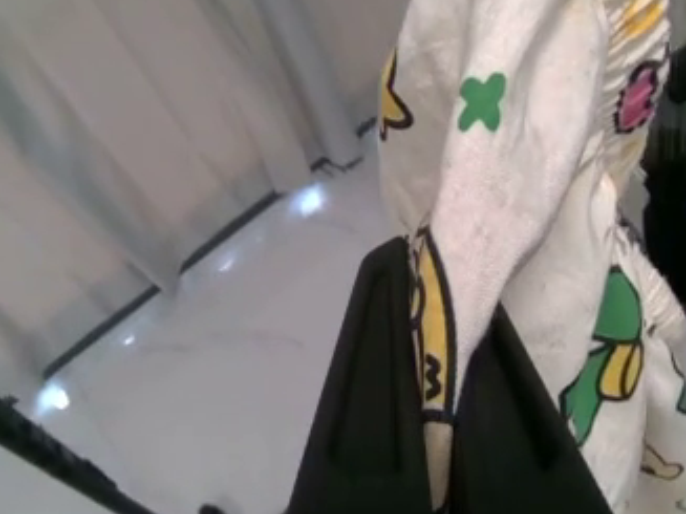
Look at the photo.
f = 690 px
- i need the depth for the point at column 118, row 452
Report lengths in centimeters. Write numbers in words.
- One hundred forty-three centimetres
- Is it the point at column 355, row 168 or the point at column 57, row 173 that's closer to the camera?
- The point at column 57, row 173
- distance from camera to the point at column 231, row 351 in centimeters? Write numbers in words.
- One hundred fifty-one centimetres
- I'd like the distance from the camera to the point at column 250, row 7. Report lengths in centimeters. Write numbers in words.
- One hundred forty-six centimetres
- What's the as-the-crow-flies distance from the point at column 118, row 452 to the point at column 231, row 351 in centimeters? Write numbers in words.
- Thirty-one centimetres
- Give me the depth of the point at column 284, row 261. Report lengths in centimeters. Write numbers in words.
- One hundred sixty-four centimetres
